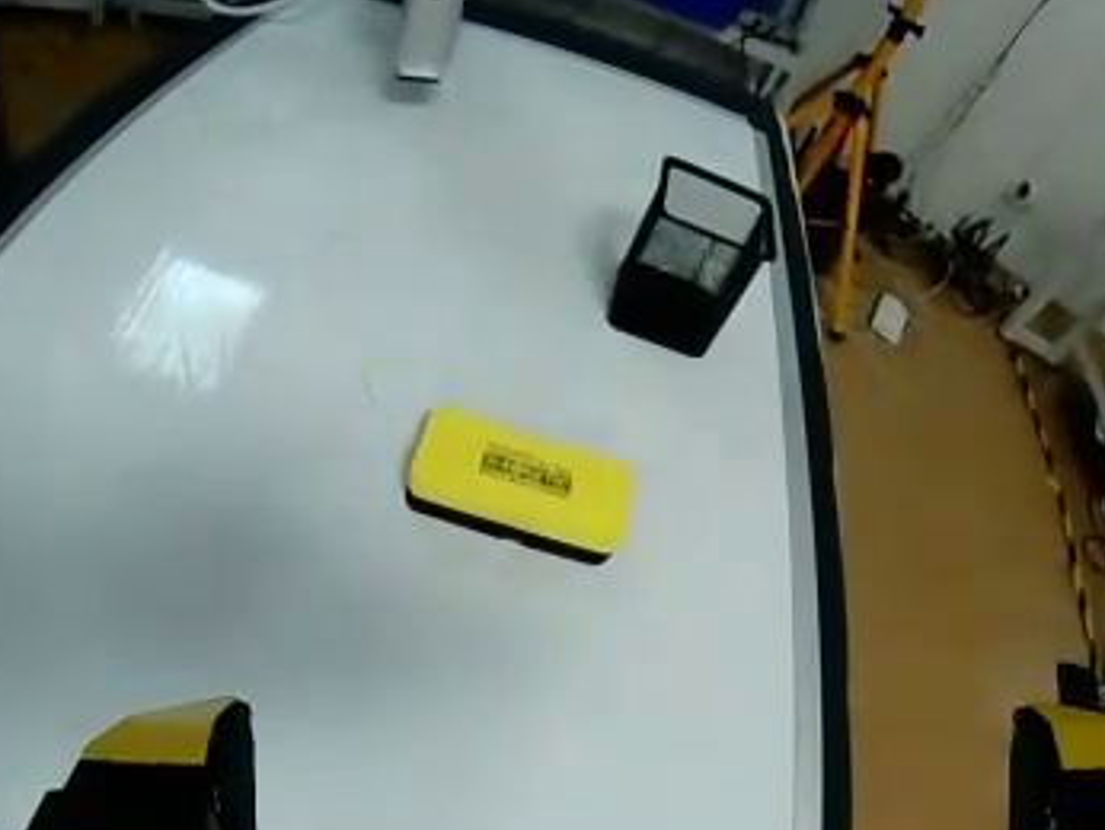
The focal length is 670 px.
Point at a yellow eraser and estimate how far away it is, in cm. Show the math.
Position in the image: (499, 480)
Edge pixels: (417, 452), (627, 519)
Span in pixels = sqrt((627 - 417)**2 + (519 - 452)**2) = 220 px
Real span ~ 11.0 cm
Depth = focal length * real span / span in pixels = 670 * 11.0 / 220 = 33.5 cm
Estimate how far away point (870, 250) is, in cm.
233.0
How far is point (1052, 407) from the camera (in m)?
2.234
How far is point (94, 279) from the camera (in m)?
0.316
